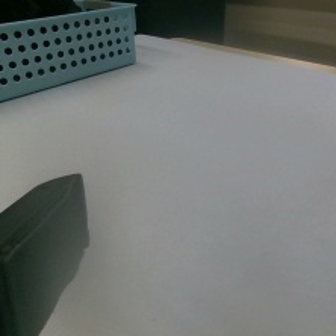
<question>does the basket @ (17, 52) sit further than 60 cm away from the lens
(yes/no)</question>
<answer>No.</answer>
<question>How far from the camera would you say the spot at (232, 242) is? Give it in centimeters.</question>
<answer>19.5 cm.</answer>
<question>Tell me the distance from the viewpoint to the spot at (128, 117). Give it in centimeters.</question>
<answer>35.5 cm.</answer>
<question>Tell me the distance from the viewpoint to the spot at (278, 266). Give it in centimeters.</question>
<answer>17.6 cm.</answer>
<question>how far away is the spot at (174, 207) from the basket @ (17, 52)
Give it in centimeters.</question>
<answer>28.7 cm.</answer>
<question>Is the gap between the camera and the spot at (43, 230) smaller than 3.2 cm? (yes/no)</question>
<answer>No.</answer>
